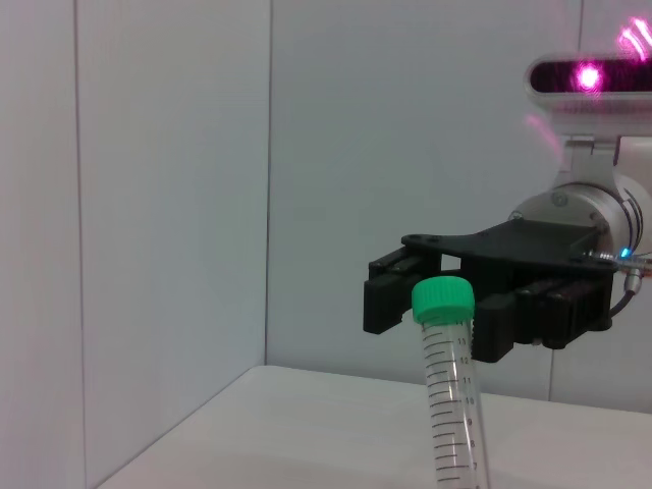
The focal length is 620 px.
Looking through the camera, pixel [613, 393] is about 79 centimeters away.
Between pixel [107, 384] and pixel [510, 404], the one more in the foreground is pixel [107, 384].
Between pixel [496, 202] and pixel [163, 331], the greater distance from the camera belongs to pixel [496, 202].
The range from the camera to pixel [258, 136] is 80 centimeters.
Looking through the camera, pixel [89, 131] is about 50 centimeters away.
A string stretched from pixel [107, 384] to pixel [258, 136] would measure 38 centimeters.
Going straight from pixel [510, 404] to pixel [89, 131] covers 58 centimeters.
The actual distance between pixel [496, 202] and pixel [163, 331] is close to 43 centimeters.
